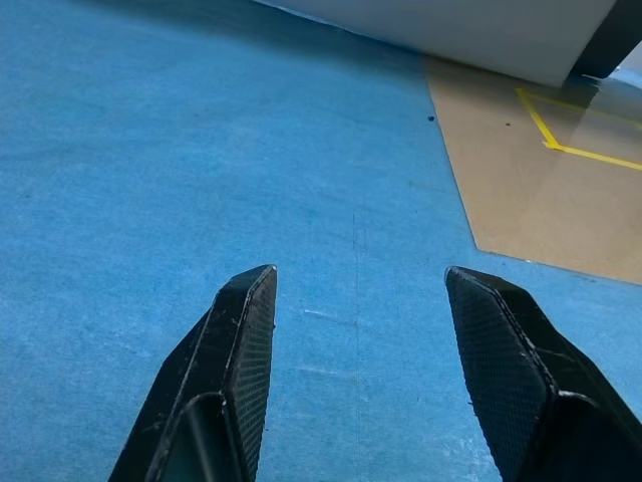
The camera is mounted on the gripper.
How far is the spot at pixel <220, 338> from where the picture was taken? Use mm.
70
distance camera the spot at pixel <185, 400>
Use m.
0.060
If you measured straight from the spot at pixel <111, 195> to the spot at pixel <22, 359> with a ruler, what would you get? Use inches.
3.7
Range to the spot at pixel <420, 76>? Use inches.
17.7
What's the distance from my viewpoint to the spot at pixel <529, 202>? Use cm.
29.8
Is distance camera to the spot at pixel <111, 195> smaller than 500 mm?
Yes.
